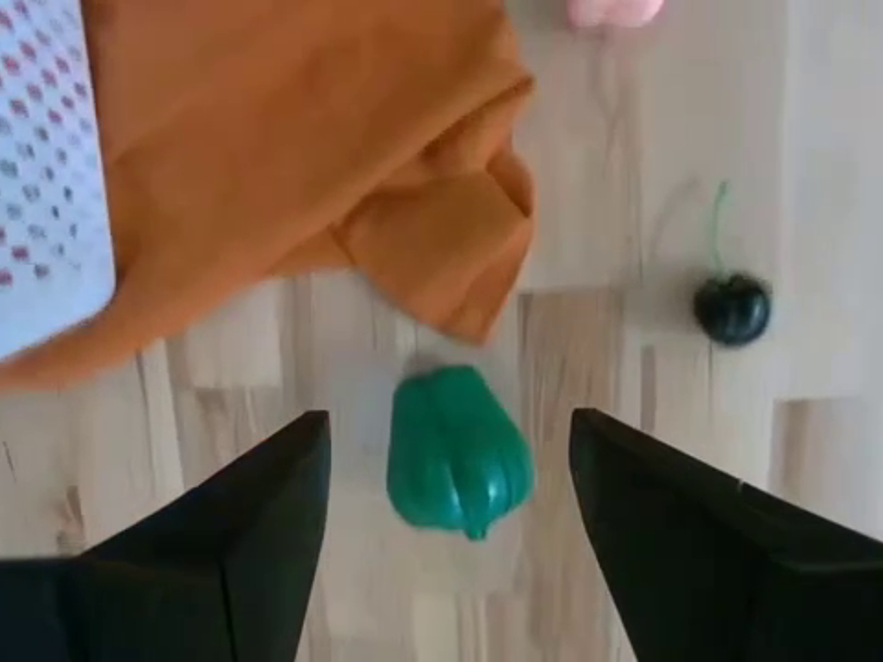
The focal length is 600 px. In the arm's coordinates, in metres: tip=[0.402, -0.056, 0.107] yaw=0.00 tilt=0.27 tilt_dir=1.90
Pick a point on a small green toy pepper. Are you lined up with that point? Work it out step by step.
Small green toy pepper: at (458, 451)
Where the gripper would land: (457, 351)
Offset right in the image ≈ 0.001 m
Offset up in the image ≈ -0.026 m
Image right, in the arm's axes = (cos(yaw), sin(yaw)) = (cos(0.00), sin(0.00)) = (1.000, 0.000)
Image up, in the arm's axes = (-sin(yaw), cos(yaw)) = (0.000, 1.000)
Move = offset right × image right + offset up × image up = 0.001 × (1.000, 0.000) + (-0.026) × (0.000, 1.000) = (0.001, -0.026) m
Goal = tip + move = (0.402, -0.056) + (0.001, -0.026) = (0.403, -0.082) m
Length of the move = √(0.001² + (-0.026)²) = 0.026 m
Lined up (within 0.02 m)? 0.026 ≥ 0.02, so no
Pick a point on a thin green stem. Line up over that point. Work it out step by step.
Thin green stem: at (716, 225)
Where the gripper would land: (457, 351)
Offset right in the image ≈ 0.089 m
Offset up in the image ≈ 0.046 m
Image right, in the arm's axes = (cos(yaw), sin(yaw)) = (cos(0.00), sin(0.00)) = (1.000, 0.000)
Image up, in the arm's axes = (-sin(yaw), cos(yaw)) = (0.000, 1.000)
Move = offset right × image right + offset up × image up = 0.089 × (1.000, 0.000) + 0.046 × (0.000, 1.000) = (0.089, 0.046) m
Goal = tip + move = (0.402, -0.056) + (0.089, 0.046) = (0.491, -0.010) m
Length of the move = √(0.089² + 0.046²) = 0.100 m
Lined up before moving (within 0.02 m)? 0.100 ≥ 0.02, so no
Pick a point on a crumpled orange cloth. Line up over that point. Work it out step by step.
Crumpled orange cloth: at (298, 127)
Where the gripper would land: (457, 351)
Offset right in the image ≈ -0.054 m
Offset up in the image ≈ 0.076 m
Image right, in the arm's axes = (cos(yaw), sin(yaw)) = (cos(0.00), sin(0.00)) = (1.000, 0.000)
Image up, in the arm's axes = (-sin(yaw), cos(yaw)) = (0.000, 1.000)
Move = offset right × image right + offset up × image up = -0.054 × (1.000, 0.000) + 0.076 × (0.000, 1.000) = (-0.054, 0.076) m
Goal = tip + move = (0.402, -0.056) + (-0.054, 0.076) = (0.348, 0.020) m
Length of the move = √((-0.054)² + 0.076²) = 0.093 m
Lined up before moving (within 0.02 m)? 0.093 ≥ 0.02, so no
